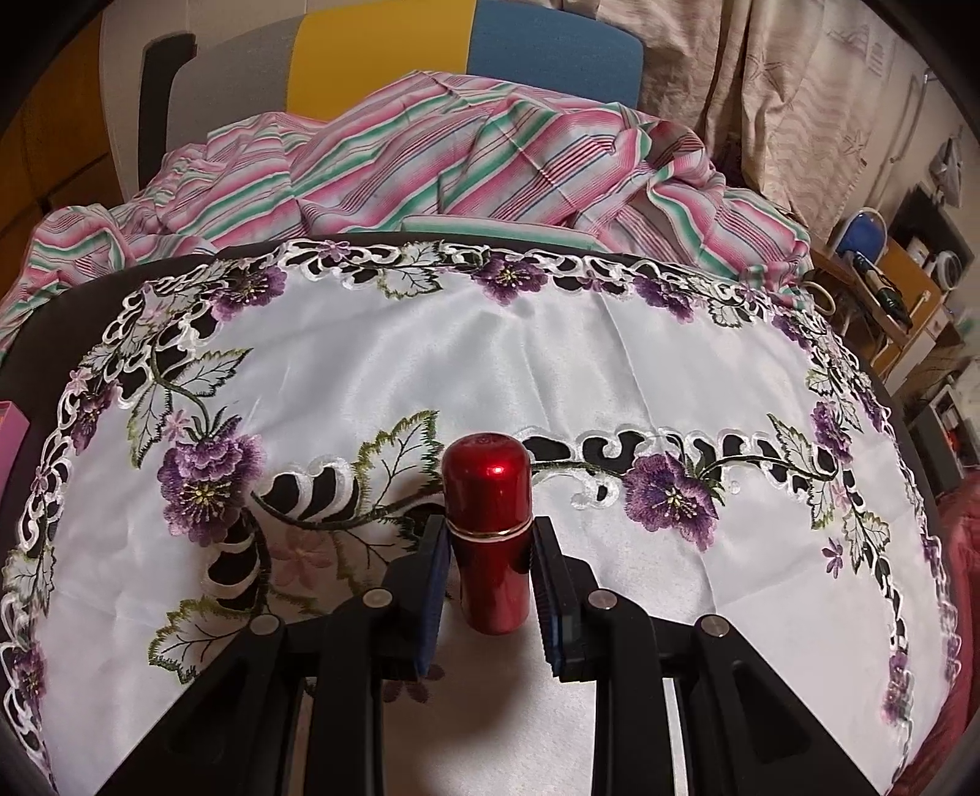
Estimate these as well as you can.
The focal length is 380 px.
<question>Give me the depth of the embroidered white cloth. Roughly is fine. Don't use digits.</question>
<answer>twenty centimetres</answer>
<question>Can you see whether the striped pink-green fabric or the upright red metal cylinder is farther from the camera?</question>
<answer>the striped pink-green fabric</answer>
